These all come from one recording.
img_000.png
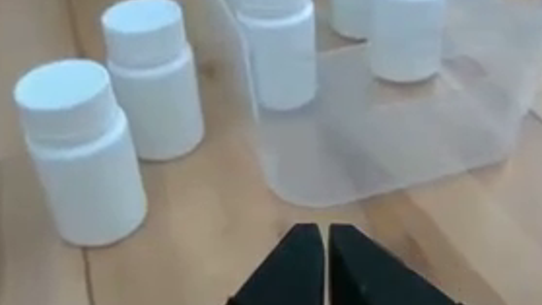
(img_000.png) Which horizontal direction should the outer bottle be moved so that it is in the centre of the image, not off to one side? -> right
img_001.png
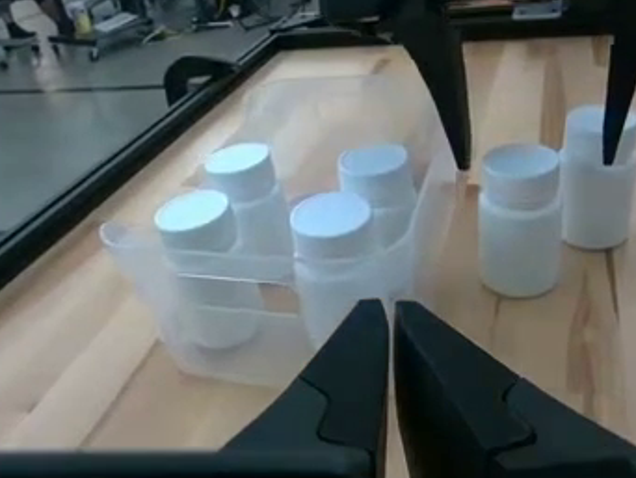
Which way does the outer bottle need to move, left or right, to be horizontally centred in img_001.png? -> left
